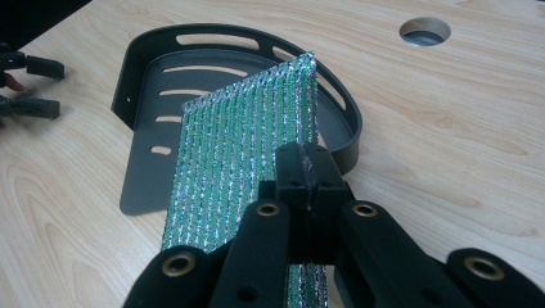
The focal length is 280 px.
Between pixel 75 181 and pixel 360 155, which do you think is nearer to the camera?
pixel 360 155

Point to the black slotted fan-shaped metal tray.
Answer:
(138,186)

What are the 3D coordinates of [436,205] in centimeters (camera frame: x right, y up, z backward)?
(12.0, -3.8, -20.2)

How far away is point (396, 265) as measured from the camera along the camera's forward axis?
0.054 m

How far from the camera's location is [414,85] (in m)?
0.263

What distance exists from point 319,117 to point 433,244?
139 millimetres

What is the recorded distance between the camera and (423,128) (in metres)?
0.237

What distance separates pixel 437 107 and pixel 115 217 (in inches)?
12.06

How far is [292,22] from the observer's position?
355mm

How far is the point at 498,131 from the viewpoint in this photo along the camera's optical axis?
22.2 centimetres

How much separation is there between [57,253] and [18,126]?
21.4 cm

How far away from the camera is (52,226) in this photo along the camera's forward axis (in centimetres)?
26.2

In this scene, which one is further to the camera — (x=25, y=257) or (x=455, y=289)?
(x=25, y=257)

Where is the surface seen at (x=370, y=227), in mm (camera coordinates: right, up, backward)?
(23, -18, -66)

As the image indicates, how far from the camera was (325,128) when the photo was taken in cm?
25.7

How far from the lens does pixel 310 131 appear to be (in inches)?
4.88

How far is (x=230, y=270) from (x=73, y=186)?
0.301 metres

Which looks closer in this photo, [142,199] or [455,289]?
[455,289]
